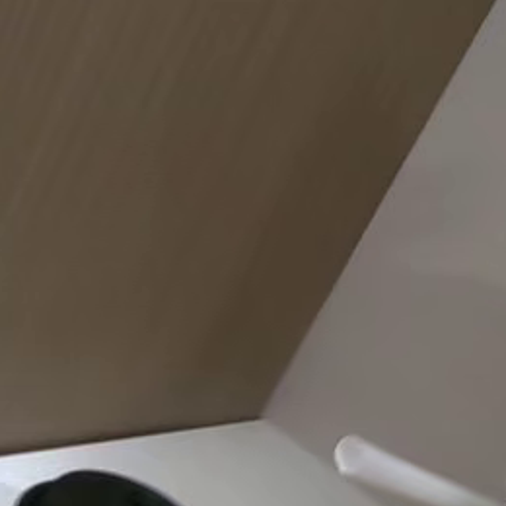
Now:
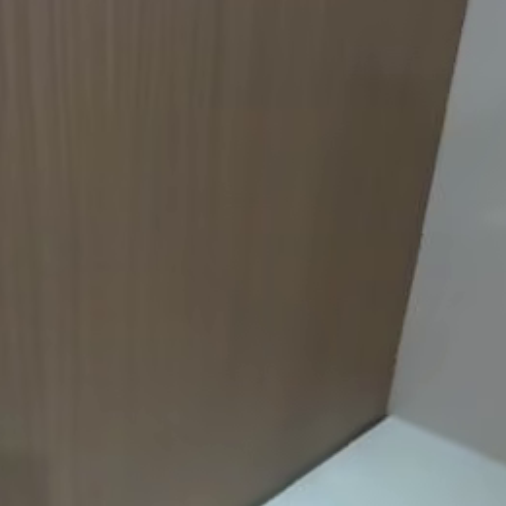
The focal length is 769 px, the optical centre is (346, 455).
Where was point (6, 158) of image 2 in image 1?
out of view
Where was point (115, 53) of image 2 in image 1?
out of view
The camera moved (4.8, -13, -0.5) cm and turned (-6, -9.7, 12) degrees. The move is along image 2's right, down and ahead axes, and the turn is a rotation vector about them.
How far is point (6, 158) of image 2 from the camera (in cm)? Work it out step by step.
Same point in image 1: out of view, so can't triangulate
Depth by eye ≈ 33.1 cm
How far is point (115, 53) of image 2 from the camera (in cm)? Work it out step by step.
Same point in image 1: out of view, so can't triangulate
Depth by eye ≈ 35.7 cm
